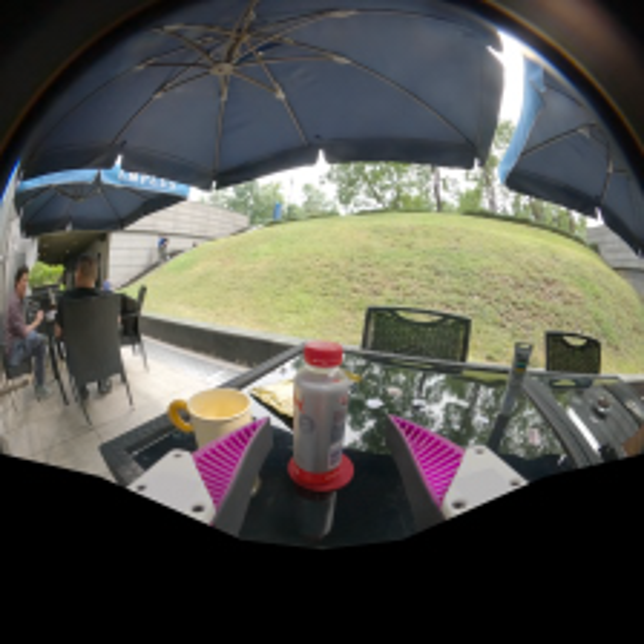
[INFO] relative depth pixel (211, 179) wrt pixel (314, 504) (inches): 73
